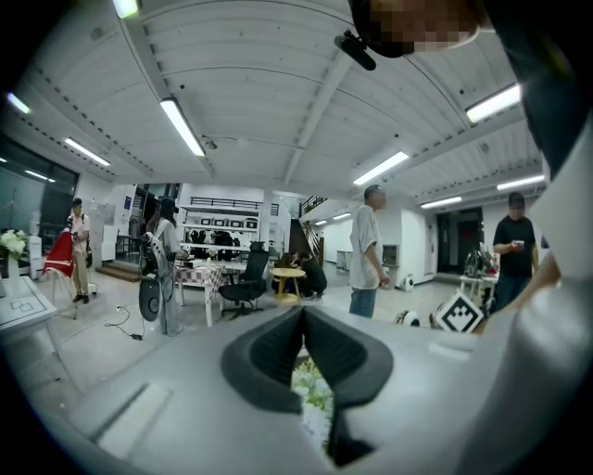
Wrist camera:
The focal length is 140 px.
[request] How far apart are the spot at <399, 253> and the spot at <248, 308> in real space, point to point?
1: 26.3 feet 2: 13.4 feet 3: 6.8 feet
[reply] 2: 13.4 feet
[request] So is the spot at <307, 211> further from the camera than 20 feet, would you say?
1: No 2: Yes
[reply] 1: No
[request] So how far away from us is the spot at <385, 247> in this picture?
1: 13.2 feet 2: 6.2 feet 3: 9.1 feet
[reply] 1: 13.2 feet
